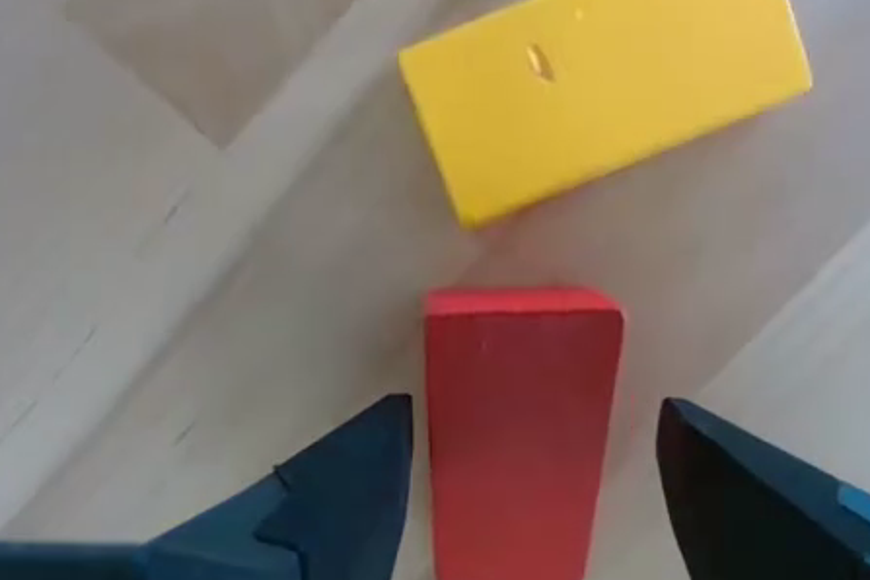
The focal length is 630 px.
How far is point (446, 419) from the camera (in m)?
0.095
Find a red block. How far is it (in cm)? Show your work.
Location: (520, 433)
Opposite edges: (429, 437), (606, 437)
Apparent size = 606 - 429 = 177 px
Actual size: about 2.7 cm
Depth = focal length * actual size / apparent size = 630 * 2.7 / 177 = 9.6 cm
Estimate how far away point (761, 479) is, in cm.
7.2
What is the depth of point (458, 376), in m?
0.093
